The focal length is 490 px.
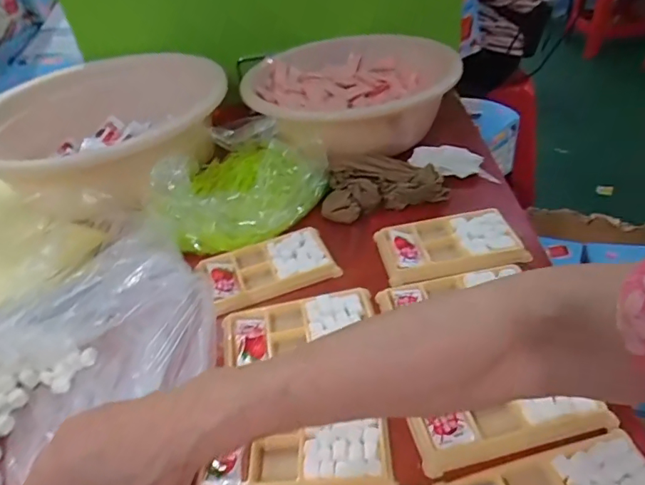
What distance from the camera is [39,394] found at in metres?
0.402

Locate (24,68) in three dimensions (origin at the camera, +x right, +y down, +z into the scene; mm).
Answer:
(-522, -304, 851)

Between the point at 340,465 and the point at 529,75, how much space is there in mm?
1268

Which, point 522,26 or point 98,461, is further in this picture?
point 522,26

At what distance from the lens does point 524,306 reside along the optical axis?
26.1 cm

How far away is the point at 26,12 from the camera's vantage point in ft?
3.026

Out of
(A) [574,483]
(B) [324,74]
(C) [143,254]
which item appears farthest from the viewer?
(B) [324,74]

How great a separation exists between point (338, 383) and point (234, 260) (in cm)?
27.6

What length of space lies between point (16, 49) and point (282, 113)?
64.8 centimetres

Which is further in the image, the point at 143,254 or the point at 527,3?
the point at 527,3

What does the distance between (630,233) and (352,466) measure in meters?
1.049

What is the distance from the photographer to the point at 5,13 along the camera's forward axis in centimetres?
87.6

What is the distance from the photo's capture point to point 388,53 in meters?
0.705

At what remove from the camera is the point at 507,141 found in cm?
100.4

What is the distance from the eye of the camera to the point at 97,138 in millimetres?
754

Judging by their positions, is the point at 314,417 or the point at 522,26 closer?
the point at 314,417

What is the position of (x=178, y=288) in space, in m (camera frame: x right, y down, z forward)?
(-0.130, 0.042, 0.440)

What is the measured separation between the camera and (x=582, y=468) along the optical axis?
1.018 feet

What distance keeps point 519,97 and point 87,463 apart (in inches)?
54.28

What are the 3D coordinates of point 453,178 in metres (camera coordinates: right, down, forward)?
(0.157, -0.076, 0.584)

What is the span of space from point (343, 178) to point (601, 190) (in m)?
1.408

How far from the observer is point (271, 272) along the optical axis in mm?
493

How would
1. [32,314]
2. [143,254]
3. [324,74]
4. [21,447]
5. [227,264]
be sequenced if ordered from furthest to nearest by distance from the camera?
[324,74], [227,264], [143,254], [32,314], [21,447]
